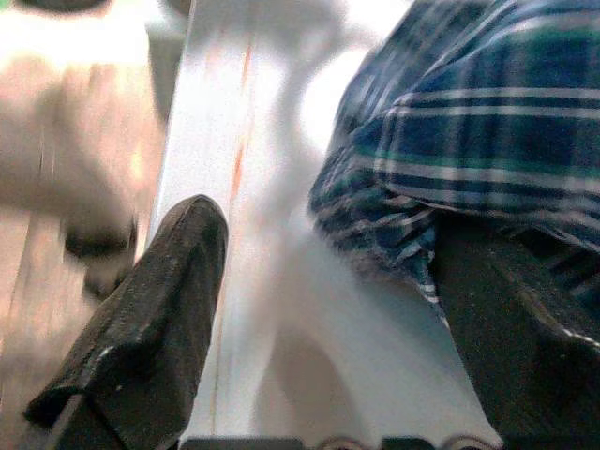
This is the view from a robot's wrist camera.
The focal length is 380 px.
- Quick sanity check: the plaid shirt at (469,140) more than 29 mm out from the camera? Answer yes or no.
= Yes
- How far is point (327,376) from where the picture was taken? [millimetres]
= 142
- So how far is point (75,78) from point (476,245)? [millimetres]
= 1183
